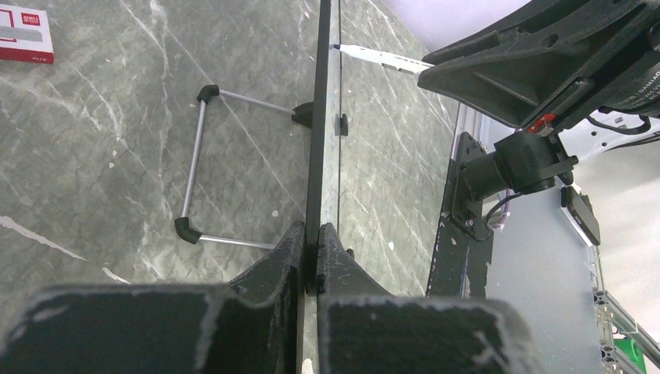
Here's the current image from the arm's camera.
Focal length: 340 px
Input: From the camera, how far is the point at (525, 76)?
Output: Approximately 0.212 m.
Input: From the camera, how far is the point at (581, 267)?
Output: Approximately 0.740 m.
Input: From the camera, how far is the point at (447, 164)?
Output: Approximately 0.553 m.
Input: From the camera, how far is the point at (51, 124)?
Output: Approximately 0.247 m.
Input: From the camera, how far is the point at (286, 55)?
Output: Approximately 0.416 m.
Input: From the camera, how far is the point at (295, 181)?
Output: Approximately 0.361 m.
